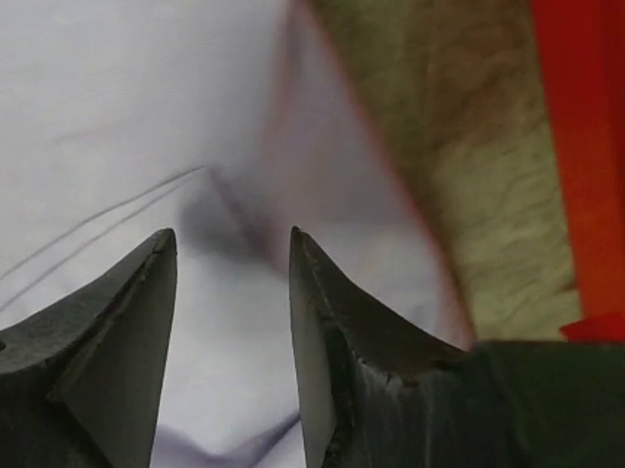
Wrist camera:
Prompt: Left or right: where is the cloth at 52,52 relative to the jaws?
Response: left

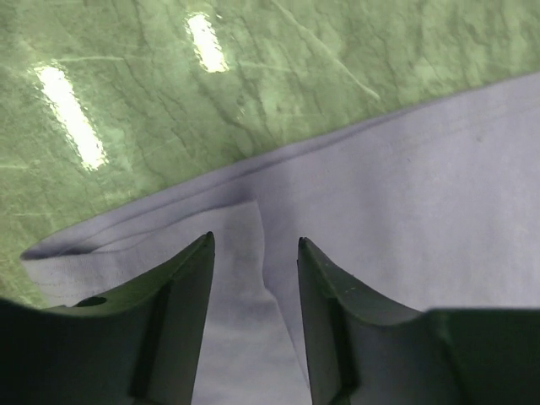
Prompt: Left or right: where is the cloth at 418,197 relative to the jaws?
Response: right

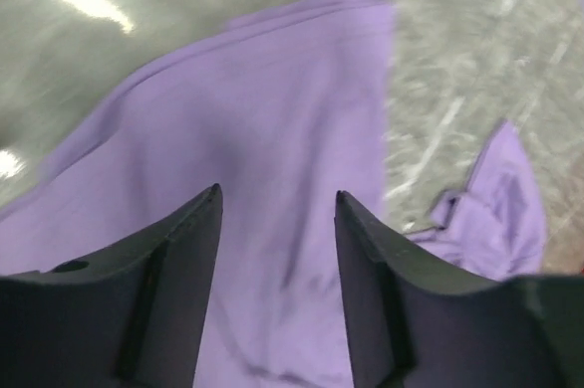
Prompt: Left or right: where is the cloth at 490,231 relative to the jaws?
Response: right

